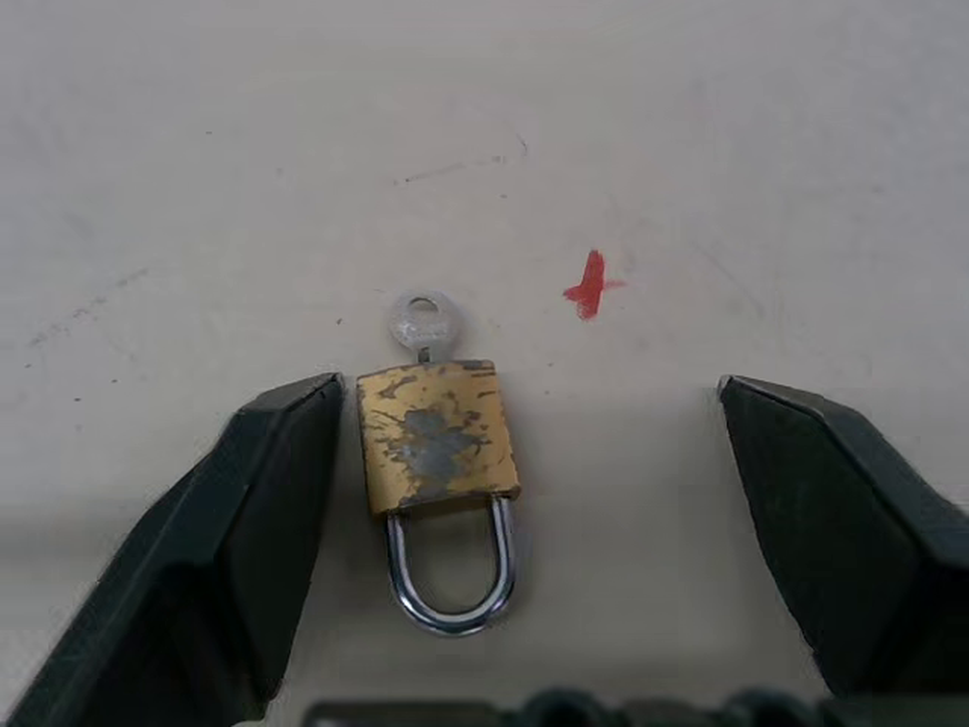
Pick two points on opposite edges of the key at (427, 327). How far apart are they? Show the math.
True size ≈ 1.3 cm
Edge pixels: (389, 327), (462, 327)
Size in pixels = 462 − 389 = 73 px
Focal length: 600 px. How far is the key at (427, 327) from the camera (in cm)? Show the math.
Distance = focal length × true size / size in pixels = 600 × 1.3 / 73 = 10.7 cm
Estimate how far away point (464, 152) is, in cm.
12.8
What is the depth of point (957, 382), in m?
0.114
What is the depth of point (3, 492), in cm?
9.6
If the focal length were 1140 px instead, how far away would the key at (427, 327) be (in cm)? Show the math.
Distance = focal length × true size / size in pixels = 1140 × 1.3 / 73 = 20.3 cm
